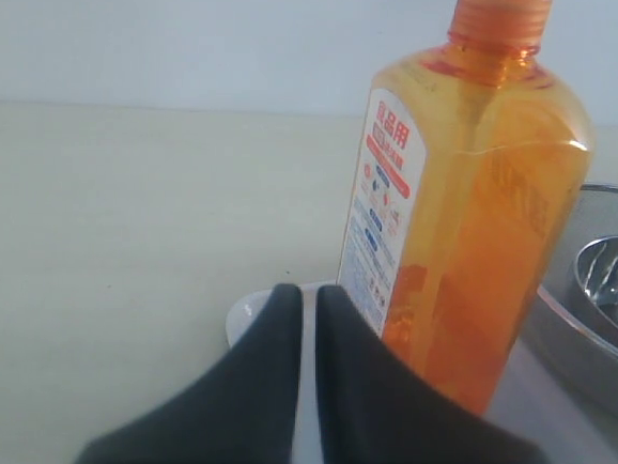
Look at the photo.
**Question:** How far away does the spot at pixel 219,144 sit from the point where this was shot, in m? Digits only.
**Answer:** 0.613

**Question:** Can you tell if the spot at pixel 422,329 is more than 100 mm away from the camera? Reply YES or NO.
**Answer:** YES

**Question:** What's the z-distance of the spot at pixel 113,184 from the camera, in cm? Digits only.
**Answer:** 52.3

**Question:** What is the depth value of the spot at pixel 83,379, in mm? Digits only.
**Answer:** 334

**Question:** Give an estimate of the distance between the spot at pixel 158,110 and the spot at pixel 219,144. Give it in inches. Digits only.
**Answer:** 4.9

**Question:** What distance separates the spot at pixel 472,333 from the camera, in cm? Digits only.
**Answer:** 27.1

